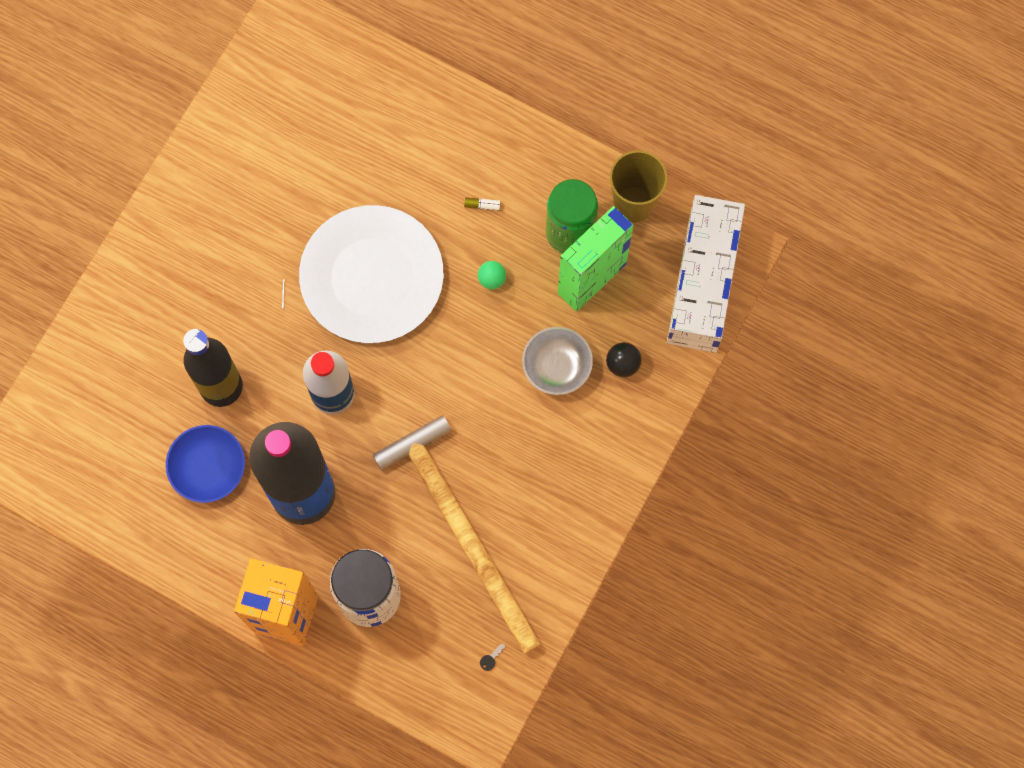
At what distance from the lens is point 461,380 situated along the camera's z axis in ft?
9.016

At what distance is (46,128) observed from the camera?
3.566 meters

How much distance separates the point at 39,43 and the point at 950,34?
5.424 ft

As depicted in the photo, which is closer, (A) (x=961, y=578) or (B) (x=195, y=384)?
(B) (x=195, y=384)

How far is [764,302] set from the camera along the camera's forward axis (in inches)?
137.22

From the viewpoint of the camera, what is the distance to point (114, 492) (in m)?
2.708

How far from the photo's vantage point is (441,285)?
2.761m

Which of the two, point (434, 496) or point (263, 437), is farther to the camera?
point (434, 496)

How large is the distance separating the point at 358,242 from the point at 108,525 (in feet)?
1.710

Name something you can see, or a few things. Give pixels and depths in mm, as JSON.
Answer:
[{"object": "jar", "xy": [570, 213], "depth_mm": 2671}]

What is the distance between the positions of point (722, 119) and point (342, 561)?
1.382 meters

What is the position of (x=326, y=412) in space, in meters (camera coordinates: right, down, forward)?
(-0.254, 0.039, 2.728)

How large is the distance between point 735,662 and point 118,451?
1156 millimetres

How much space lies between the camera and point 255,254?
279.4 cm

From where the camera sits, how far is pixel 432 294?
9.057 ft

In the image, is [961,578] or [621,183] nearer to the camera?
[621,183]

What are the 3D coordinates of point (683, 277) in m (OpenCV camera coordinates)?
(0.233, -0.145, 2.707)

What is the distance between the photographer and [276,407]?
2738mm
